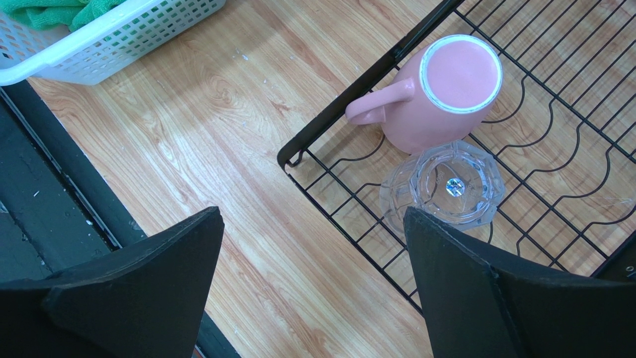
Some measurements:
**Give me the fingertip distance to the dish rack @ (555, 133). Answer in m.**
0.327 m

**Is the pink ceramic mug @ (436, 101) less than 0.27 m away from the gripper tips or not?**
yes

